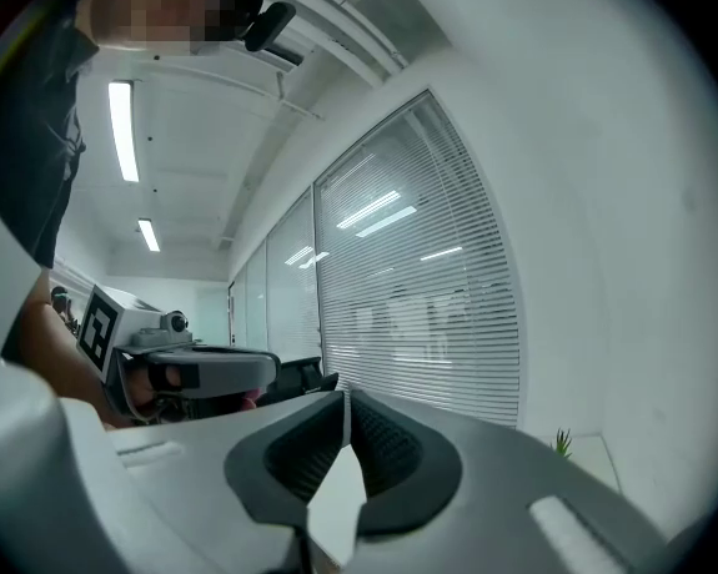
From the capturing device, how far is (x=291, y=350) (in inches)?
60.26

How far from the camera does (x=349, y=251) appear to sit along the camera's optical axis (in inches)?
44.04

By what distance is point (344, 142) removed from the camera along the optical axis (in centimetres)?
120.3

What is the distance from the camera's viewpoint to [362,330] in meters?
1.006

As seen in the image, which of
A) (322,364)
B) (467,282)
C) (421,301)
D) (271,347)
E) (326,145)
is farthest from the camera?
(271,347)

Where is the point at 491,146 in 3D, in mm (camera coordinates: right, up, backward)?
(525, 555, -567)

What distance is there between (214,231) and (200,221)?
390 mm

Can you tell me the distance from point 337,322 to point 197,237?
4.105m

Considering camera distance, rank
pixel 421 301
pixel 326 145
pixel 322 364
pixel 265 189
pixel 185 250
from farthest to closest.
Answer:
pixel 185 250
pixel 265 189
pixel 326 145
pixel 322 364
pixel 421 301

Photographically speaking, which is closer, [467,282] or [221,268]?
[467,282]

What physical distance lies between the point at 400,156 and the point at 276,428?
1.164 metres

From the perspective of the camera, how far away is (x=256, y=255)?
2422 millimetres

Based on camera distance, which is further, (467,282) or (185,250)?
(185,250)

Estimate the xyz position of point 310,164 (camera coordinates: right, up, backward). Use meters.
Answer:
(-0.427, 1.122, -1.514)

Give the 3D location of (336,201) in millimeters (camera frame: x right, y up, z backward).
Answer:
(-151, 595, -1241)

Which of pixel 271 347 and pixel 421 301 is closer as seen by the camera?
pixel 421 301

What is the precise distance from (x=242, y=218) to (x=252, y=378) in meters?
3.943

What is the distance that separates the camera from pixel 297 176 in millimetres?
1664

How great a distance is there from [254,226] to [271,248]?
37.05 inches

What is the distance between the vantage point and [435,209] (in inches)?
30.37

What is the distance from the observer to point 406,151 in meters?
0.875

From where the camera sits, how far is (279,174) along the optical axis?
203.5 centimetres

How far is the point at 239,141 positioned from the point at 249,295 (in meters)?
2.109
